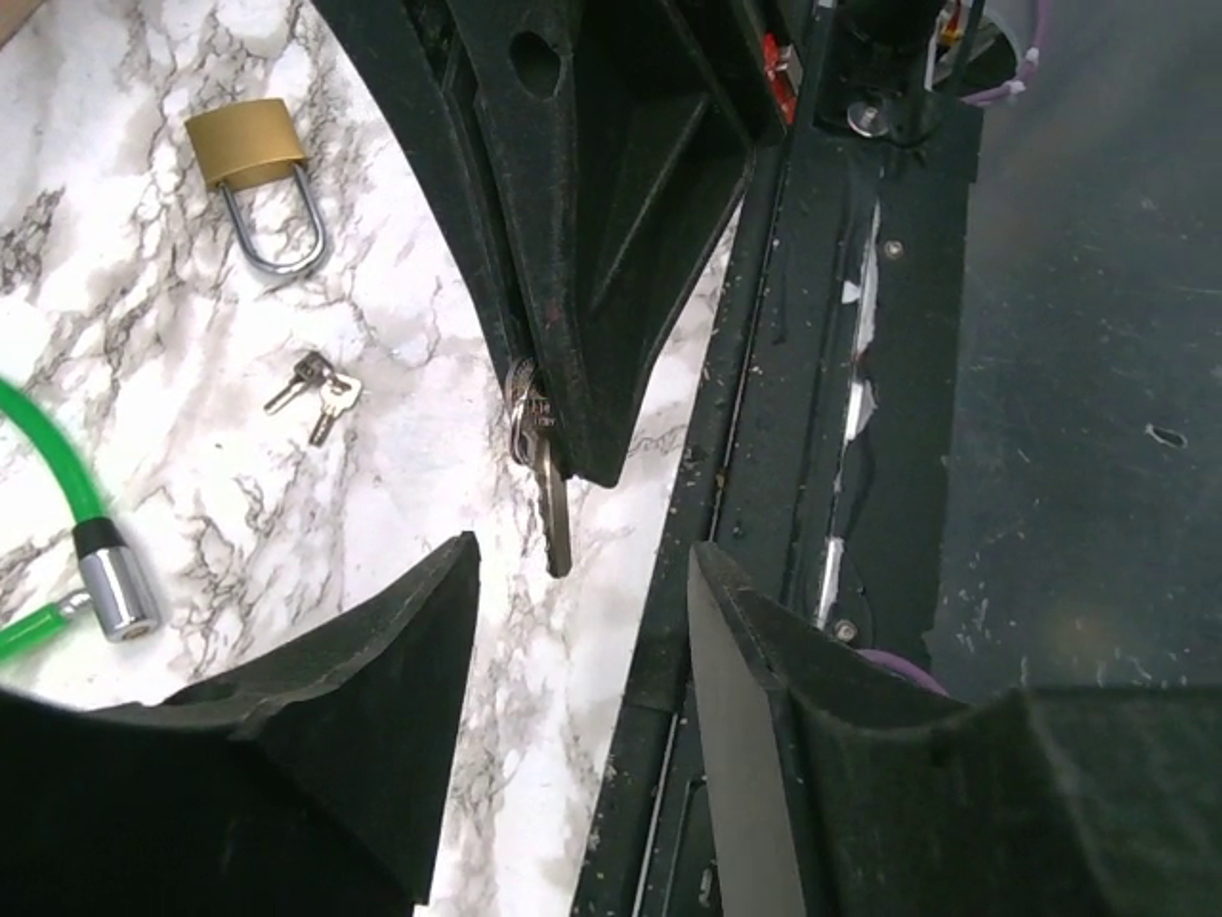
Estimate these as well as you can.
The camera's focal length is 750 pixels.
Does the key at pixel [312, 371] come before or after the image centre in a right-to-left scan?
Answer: after
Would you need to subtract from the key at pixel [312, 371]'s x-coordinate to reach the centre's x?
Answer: no
